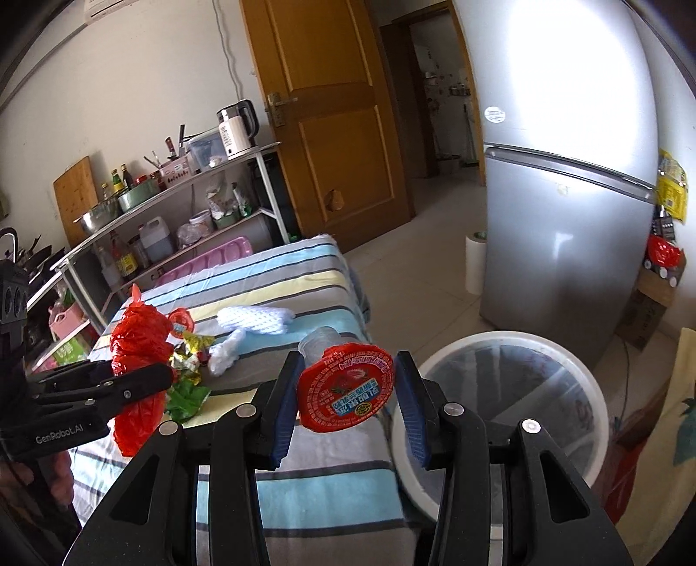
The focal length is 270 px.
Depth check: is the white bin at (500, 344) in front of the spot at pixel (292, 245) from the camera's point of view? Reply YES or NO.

YES

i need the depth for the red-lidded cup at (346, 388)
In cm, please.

10.5 centimetres

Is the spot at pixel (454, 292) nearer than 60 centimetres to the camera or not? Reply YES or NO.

NO

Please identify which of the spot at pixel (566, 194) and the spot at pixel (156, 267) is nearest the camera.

the spot at pixel (566, 194)

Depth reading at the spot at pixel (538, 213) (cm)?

51.3 centimetres

